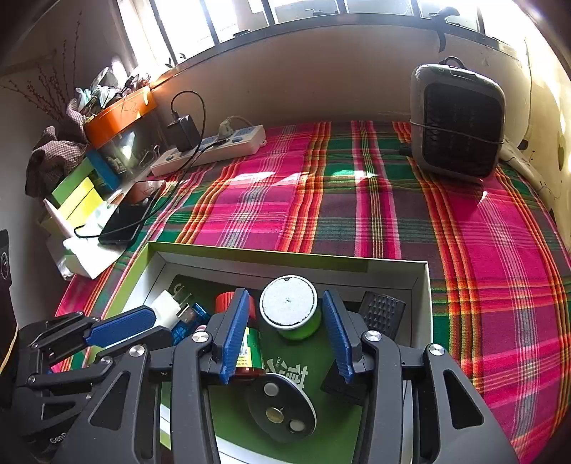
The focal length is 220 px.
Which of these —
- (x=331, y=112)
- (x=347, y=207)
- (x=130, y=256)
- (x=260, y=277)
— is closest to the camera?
(x=260, y=277)

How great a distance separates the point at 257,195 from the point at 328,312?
179 millimetres

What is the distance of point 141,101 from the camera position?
0.397 meters

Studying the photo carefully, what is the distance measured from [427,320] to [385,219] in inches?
4.45

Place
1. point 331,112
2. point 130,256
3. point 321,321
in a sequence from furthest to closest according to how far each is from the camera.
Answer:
point 331,112
point 130,256
point 321,321

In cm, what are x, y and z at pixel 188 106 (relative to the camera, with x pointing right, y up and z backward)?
(-24.9, 34.5, -45.3)

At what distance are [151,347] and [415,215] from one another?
0.775 ft

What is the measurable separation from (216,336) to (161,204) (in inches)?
12.04

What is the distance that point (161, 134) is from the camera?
520mm

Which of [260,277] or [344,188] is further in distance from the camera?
[344,188]

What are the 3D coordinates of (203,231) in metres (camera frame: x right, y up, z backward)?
(-0.090, 0.009, -0.235)

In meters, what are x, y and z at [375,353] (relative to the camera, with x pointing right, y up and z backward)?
(0.033, -0.041, -0.067)

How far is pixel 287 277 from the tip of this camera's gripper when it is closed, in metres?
0.014

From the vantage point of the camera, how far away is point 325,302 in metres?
0.111

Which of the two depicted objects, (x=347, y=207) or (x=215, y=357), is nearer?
(x=215, y=357)

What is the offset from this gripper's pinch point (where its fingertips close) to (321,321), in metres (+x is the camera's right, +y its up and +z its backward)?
(0.024, -0.019, -0.012)

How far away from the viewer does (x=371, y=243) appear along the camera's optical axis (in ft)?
0.575

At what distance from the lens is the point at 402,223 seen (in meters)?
0.180

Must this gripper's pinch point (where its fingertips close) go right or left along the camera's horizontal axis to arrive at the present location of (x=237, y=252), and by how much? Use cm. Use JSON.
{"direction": "left", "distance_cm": 3.5}

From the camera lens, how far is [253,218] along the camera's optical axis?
0.229 m

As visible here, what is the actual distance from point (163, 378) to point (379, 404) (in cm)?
7.6

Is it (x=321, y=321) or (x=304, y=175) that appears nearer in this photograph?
(x=321, y=321)

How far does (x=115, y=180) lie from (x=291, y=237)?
1.928ft

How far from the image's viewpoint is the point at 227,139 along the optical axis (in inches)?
13.50

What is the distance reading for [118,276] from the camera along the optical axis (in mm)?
228

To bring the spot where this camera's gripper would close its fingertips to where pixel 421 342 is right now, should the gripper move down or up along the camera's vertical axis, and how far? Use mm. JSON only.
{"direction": "down", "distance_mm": 21}

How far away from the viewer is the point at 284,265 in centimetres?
15.0
